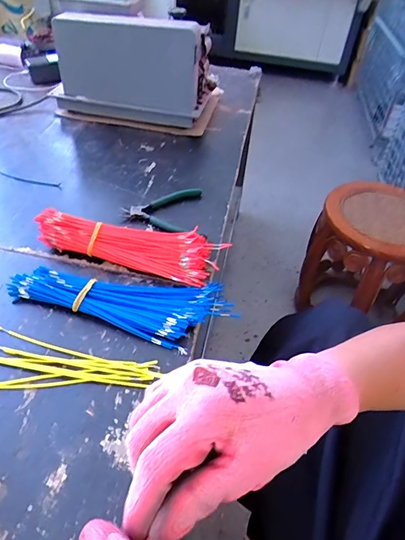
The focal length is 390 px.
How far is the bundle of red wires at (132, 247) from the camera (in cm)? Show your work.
Edge pixels: (34, 218), (218, 268)
True size ≈ 28.0 cm
Size in the image = sqrt((218 - 34)^2 + (268 - 218)^2) = 191 px
Depth = focal length * true size / size in the image = 390 * 28.0 / 191 = 57.2 cm
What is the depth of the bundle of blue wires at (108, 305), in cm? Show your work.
Edge pixels: (8, 294), (238, 315)
True size ≈ 29.7 cm
Size in the image = sqrt((238 - 8)^2 + (315 - 294)^2) = 231 px
Depth = focal length * true size / size in the image = 390 * 29.7 / 231 = 50.1 cm
